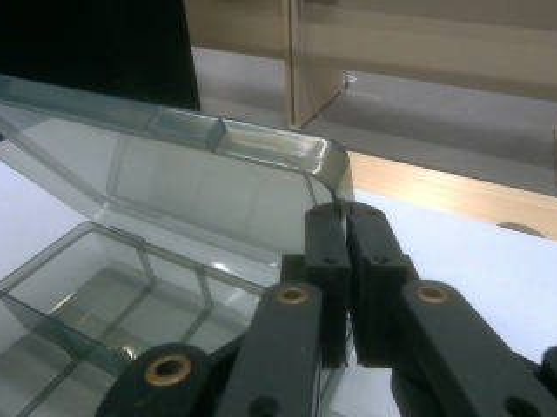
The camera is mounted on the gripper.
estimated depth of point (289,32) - 158 centimeters
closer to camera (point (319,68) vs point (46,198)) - point (46,198)
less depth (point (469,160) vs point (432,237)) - point (432,237)
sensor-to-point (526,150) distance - 164 centimeters
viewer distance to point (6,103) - 16 centimeters
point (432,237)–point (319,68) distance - 173 centimeters
